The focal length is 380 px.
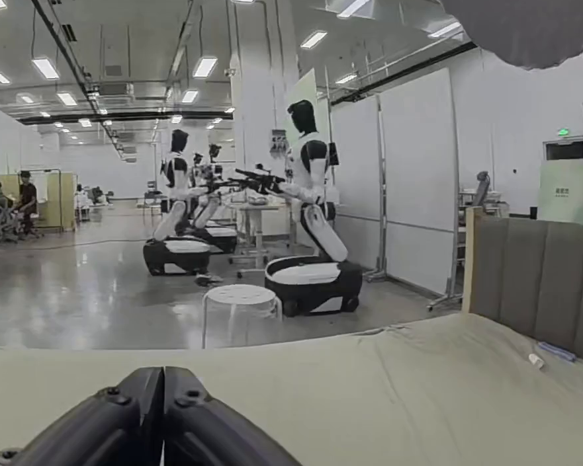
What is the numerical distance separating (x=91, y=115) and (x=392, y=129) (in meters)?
6.220

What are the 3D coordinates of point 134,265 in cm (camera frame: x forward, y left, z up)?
(438.5, 193.7, -42.6)

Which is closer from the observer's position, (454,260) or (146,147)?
(454,260)

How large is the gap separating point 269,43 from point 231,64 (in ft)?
2.599

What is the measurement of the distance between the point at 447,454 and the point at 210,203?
15.944 feet

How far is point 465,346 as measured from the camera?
1073mm

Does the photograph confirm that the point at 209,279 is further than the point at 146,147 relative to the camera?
No

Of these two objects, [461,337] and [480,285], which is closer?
[461,337]

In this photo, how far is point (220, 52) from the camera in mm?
7231

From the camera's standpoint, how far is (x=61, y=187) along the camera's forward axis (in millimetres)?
6175

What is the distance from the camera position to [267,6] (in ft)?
19.959

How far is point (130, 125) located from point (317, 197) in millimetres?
6111

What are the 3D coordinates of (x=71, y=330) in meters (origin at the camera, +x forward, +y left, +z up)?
(2.214, 1.459, -0.707)

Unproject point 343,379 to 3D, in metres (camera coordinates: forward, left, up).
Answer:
(0.901, -0.144, -0.357)

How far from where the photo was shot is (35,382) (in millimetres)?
701

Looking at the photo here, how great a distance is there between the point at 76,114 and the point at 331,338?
7641mm

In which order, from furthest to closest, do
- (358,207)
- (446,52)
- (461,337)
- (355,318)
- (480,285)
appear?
(446,52)
(358,207)
(355,318)
(480,285)
(461,337)

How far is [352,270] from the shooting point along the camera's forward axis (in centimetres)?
284.1

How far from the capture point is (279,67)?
629.4 cm

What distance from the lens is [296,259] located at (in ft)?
9.770

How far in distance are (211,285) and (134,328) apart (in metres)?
1.261

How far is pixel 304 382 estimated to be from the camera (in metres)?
0.879

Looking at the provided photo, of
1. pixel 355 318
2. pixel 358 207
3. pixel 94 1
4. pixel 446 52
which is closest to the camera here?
pixel 355 318
